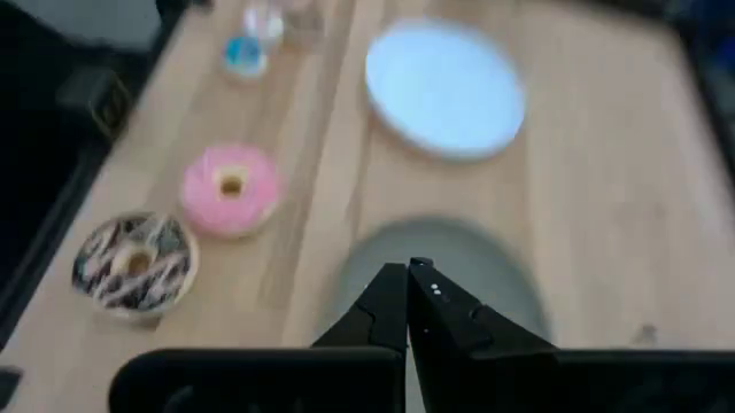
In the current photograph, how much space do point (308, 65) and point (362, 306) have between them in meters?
0.386

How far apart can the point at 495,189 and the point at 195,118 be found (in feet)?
1.019

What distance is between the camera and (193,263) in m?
0.281

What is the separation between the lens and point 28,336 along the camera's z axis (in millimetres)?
255

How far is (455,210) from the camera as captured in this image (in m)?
0.374

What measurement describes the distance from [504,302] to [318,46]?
340mm

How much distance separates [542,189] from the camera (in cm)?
41.1

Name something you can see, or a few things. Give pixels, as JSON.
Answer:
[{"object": "grey plate", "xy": [448, 270]}]

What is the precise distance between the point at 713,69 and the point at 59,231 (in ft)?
2.769

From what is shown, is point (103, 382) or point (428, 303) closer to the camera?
point (428, 303)

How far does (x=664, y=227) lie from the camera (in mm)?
429

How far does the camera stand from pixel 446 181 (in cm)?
38.6

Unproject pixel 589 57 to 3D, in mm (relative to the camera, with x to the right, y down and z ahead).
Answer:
(320, -218, 535)

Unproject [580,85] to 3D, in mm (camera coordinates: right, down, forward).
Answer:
(288, -168, 503)

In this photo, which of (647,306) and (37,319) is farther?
(647,306)

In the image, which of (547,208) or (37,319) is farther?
(547,208)

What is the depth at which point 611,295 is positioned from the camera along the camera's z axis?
0.373 meters

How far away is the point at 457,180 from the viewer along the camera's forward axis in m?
0.390
